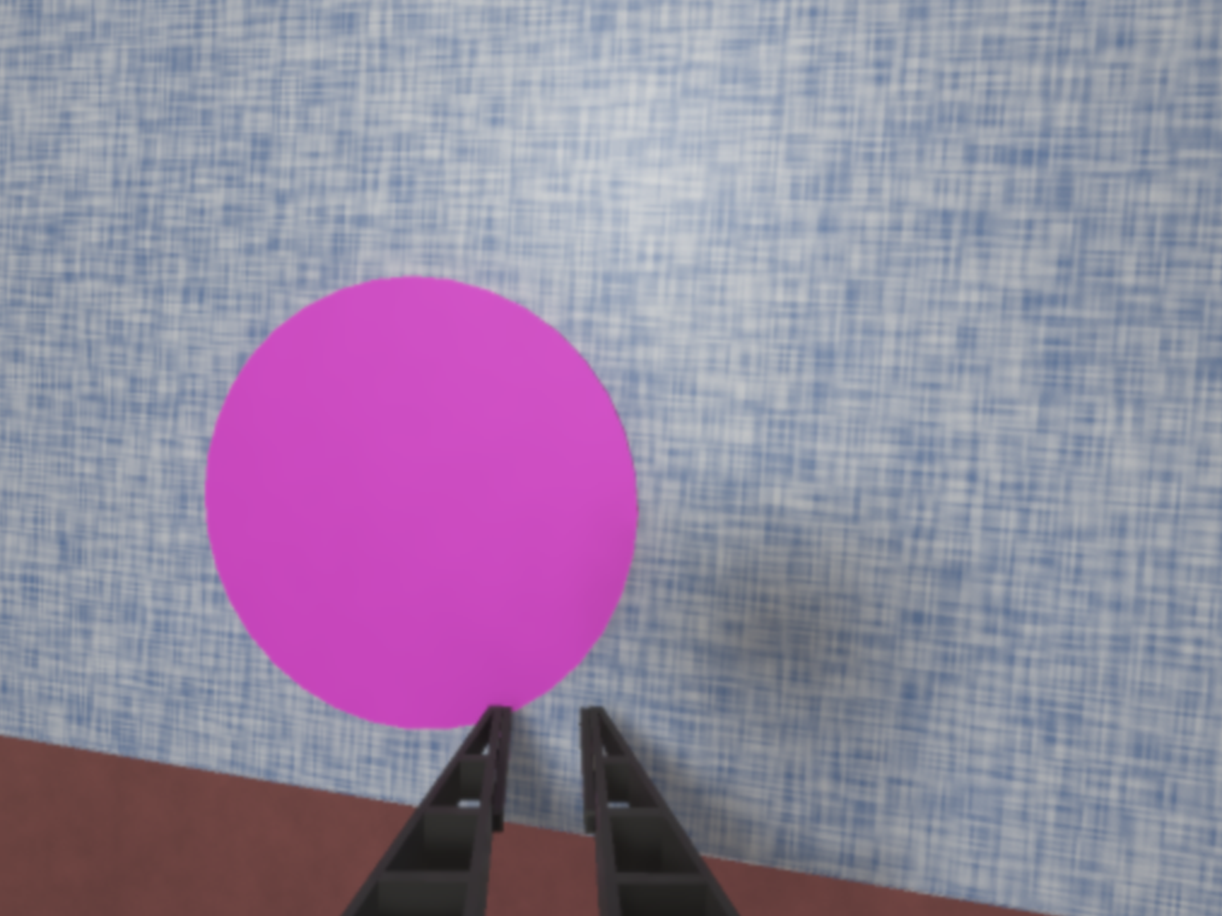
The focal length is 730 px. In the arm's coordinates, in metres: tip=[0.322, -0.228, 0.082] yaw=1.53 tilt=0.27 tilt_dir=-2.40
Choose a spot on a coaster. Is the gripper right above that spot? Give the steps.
Coaster: at (420, 502)
Going straight down, the gripper lands at: (549, 706)
Gap right in the image ≈ -0.030 m
Gap up in the image ≈ 0.046 m
Image right, in the arm's axes = (cos(yaw), sin(yaw)) = (cos(1.53), sin(1.53)) = (0.041, 0.999)
Image up, in the arm's axes = (-sin(yaw), cos(yaw)) = (-0.999, 0.041)
Move = gap right × image right + gap up × image up = -0.030 × (0.041, 0.999) + 0.046 × (-0.999, 0.041) = (-0.047, -0.028) m
New position = tip + move = (0.322, -0.228) + (-0.047, -0.028) = (0.275, -0.256) m
Length of the move = √((-0.047)² + (-0.028)²) = 0.055 m
Lined up (within 0.02 m)? 0.055 ≥ 0.02, so no
